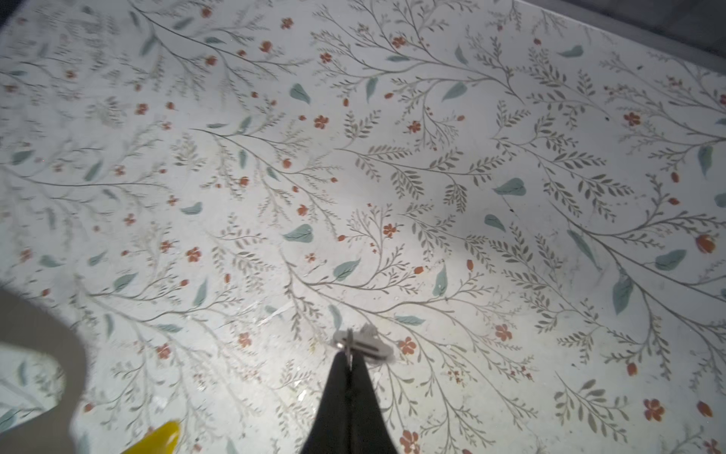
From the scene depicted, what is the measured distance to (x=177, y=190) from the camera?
0.981ft

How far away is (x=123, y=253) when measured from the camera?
0.290 metres

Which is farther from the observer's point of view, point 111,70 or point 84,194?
point 111,70

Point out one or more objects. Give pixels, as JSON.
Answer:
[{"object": "blurred key ring", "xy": [51, 333]}]

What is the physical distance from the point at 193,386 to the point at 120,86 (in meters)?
0.363

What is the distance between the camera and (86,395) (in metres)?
0.264

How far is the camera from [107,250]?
293 millimetres

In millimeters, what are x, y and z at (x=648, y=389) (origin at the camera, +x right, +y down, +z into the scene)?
(257, 134, 220)

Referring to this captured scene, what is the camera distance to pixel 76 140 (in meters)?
0.326

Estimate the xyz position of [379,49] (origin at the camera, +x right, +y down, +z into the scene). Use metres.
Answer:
(0.034, -0.196, 0.308)

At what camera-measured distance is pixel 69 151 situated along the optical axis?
32.4 cm

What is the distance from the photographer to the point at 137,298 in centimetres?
27.9

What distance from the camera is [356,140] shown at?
0.950 feet

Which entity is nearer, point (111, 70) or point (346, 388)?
point (346, 388)

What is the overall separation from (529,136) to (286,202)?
27.2cm

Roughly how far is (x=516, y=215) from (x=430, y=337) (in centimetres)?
14.4

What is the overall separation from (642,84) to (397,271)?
0.322 m

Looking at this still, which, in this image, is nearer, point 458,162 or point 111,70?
point 458,162
